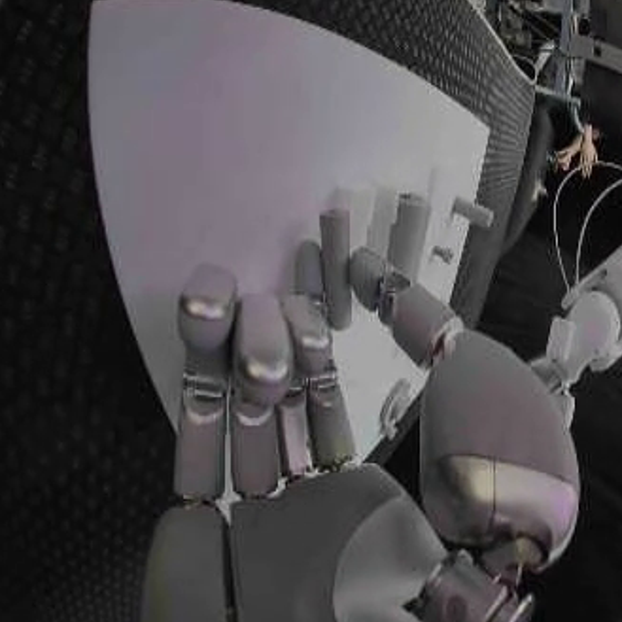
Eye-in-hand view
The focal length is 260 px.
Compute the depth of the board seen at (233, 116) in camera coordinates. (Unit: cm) 8.8cm
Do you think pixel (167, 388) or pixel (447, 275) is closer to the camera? pixel (167, 388)
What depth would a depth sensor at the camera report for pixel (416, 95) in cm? 14.3cm
